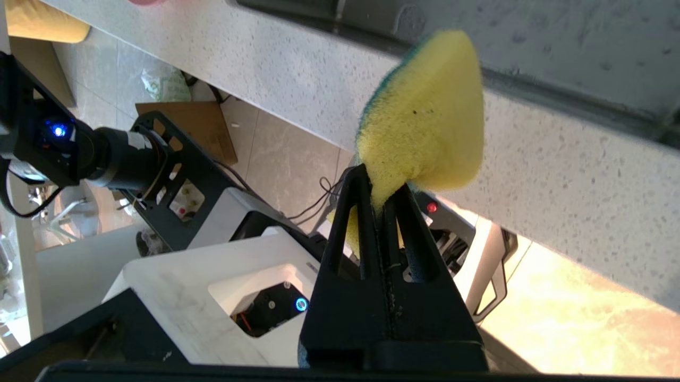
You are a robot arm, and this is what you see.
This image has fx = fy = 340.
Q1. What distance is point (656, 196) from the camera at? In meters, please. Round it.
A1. 0.23

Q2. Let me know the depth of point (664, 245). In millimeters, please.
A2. 235

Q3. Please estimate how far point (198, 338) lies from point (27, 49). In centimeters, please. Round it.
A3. 307

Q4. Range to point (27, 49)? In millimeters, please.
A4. 2286

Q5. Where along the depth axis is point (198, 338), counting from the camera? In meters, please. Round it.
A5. 0.23

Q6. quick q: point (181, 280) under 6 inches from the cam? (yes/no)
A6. No

